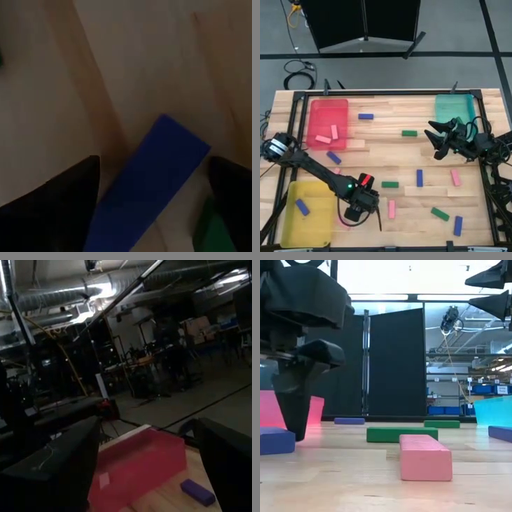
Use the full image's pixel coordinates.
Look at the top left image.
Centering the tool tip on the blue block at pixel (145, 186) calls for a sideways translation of 0.6 centimeters left.
